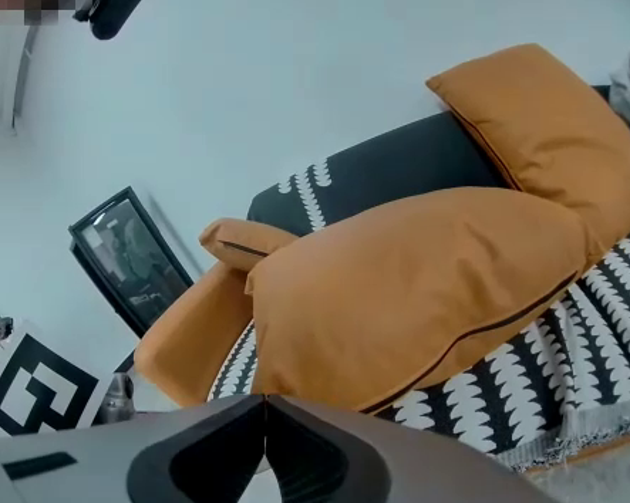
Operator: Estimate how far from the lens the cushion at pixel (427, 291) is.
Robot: Depth: 186 mm.
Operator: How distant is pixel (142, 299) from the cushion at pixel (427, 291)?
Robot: Just about 1211 mm.
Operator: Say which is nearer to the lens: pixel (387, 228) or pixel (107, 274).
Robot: Going with pixel (387, 228).
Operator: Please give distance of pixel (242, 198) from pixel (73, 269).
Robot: Approximately 1774 mm.
